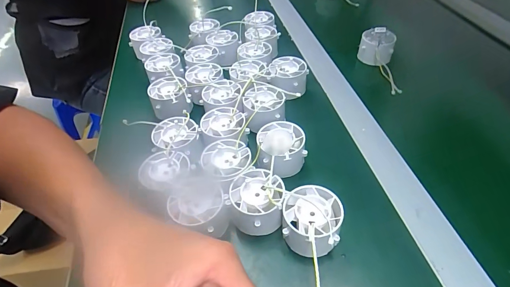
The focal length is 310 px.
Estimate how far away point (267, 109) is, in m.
0.35
